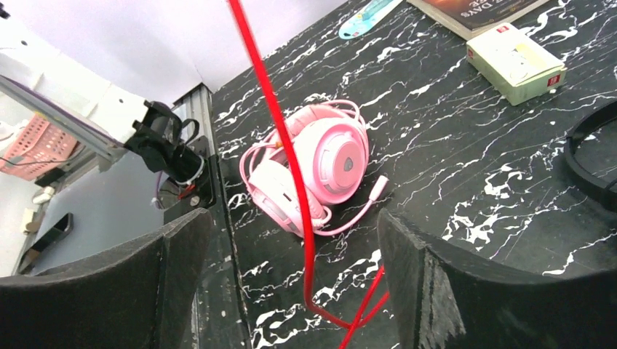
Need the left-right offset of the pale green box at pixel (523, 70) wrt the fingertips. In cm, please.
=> 25.5 cm to the right
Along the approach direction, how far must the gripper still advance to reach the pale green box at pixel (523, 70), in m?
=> 0.235 m
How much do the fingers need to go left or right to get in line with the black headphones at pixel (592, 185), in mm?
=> 248 mm to the right
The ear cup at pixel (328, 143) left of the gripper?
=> no
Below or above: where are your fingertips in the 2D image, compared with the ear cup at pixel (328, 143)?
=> below
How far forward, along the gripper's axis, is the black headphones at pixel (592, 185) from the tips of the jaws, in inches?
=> 3.1 in
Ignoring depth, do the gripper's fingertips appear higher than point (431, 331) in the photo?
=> yes
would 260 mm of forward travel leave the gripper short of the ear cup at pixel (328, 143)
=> no
